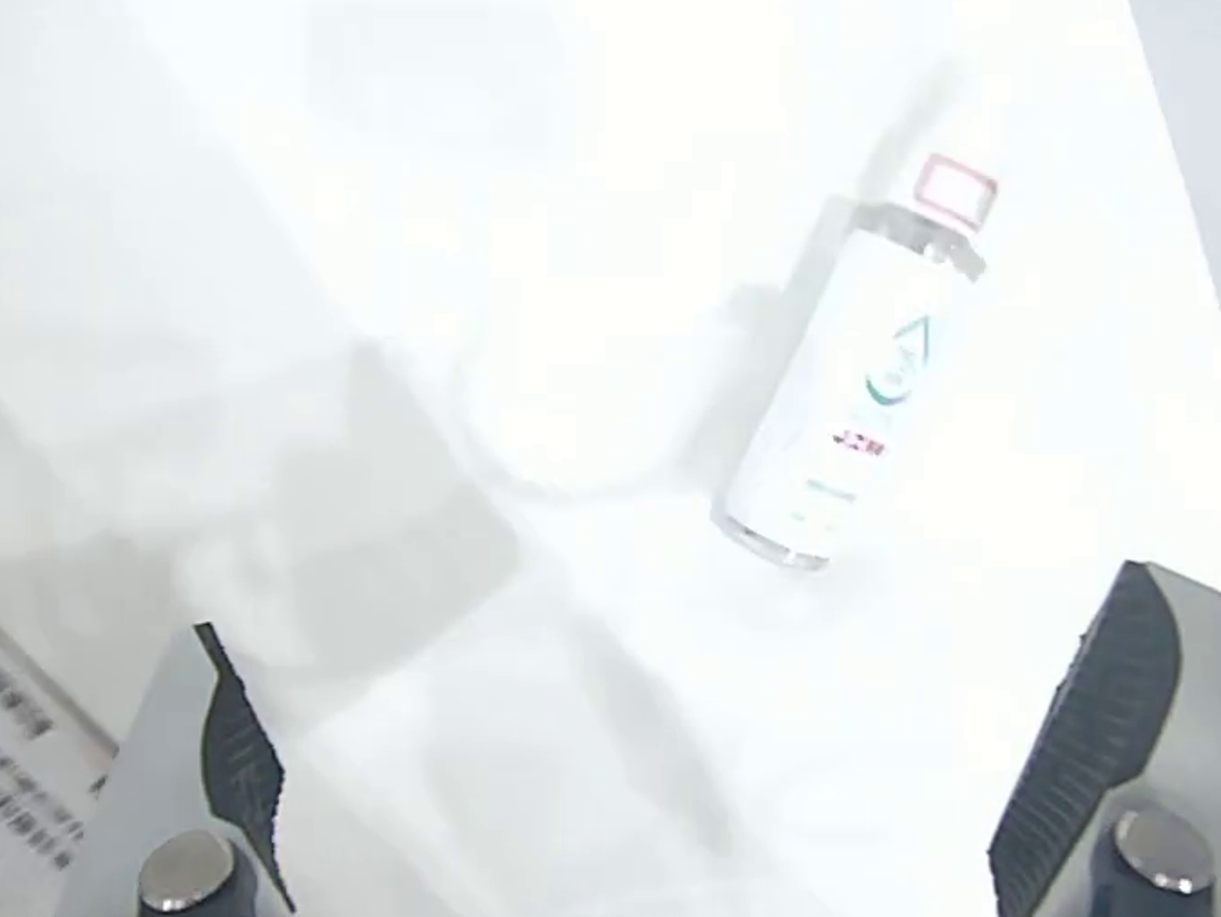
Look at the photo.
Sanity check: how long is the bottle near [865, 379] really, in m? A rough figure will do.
~0.11 m
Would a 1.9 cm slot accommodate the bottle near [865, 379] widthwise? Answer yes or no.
No
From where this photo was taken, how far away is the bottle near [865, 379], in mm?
~230 mm
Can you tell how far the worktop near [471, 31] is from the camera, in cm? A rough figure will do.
~23 cm
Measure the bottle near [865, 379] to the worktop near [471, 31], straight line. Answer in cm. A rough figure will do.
~14 cm
